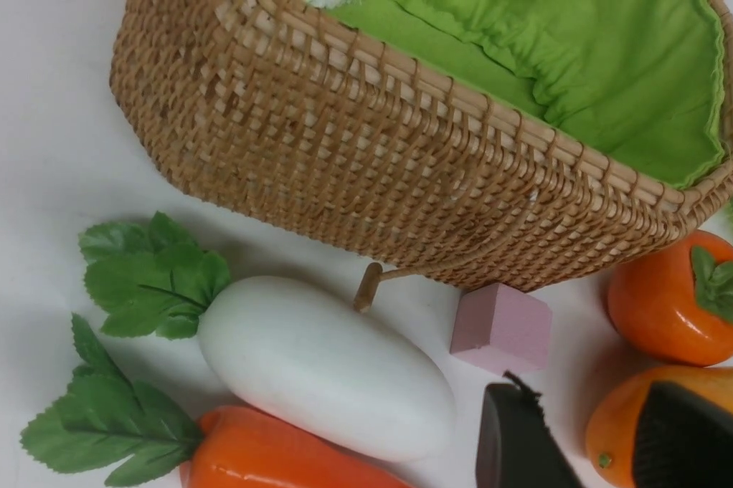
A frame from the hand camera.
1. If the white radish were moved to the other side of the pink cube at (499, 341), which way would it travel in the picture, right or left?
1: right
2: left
1
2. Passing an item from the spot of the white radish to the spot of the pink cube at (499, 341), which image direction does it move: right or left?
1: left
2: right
2
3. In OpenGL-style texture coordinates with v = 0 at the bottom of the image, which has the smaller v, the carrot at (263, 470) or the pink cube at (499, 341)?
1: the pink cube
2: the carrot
2
